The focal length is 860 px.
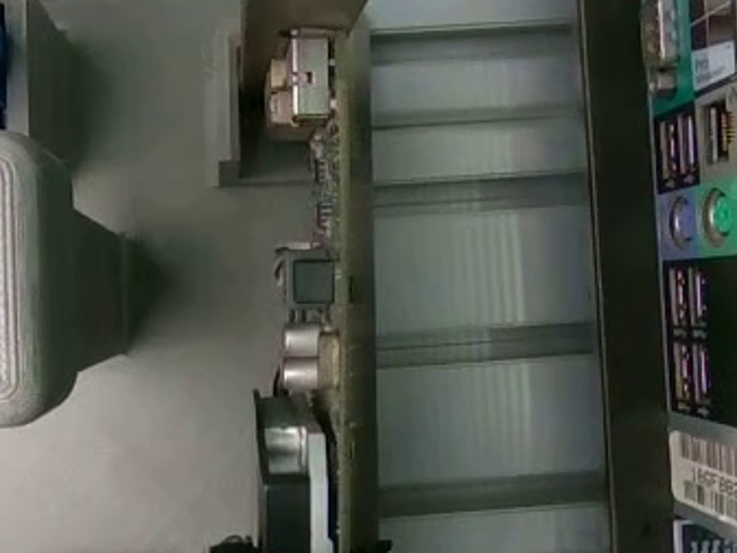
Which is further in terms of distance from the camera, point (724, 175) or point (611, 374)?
point (611, 374)

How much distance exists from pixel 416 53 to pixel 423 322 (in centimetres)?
7.1

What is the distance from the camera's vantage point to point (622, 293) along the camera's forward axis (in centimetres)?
22.1

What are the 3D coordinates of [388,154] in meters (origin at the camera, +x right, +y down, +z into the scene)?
(0.005, -0.032, 0.231)

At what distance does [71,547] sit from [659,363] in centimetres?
15.5

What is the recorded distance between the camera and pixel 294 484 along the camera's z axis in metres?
0.145

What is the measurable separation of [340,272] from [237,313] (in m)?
0.077

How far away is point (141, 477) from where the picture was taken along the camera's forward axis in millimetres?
214

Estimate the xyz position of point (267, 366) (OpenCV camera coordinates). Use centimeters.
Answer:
(-2.6, 2.3, 21.9)

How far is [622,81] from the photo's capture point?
22.1cm

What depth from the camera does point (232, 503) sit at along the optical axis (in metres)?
0.218

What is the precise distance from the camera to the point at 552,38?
23.7cm

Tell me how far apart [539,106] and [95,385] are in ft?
0.450

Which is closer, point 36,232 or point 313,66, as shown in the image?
point 36,232

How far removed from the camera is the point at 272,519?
143 mm

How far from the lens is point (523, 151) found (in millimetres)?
235

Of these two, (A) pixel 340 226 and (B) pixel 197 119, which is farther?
(B) pixel 197 119

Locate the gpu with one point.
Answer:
[320,326]
